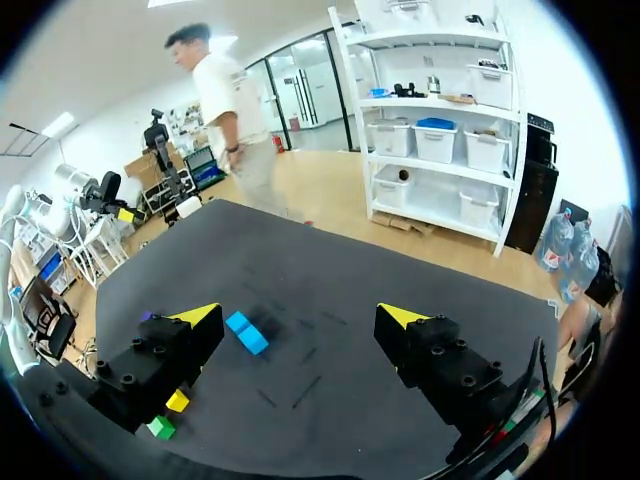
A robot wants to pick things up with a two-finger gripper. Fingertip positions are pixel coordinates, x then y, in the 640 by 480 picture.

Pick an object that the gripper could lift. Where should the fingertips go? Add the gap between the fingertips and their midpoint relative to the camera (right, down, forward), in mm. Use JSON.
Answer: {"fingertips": [[237, 344], [260, 325]], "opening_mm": 51, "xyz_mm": [-93, 165, 305]}

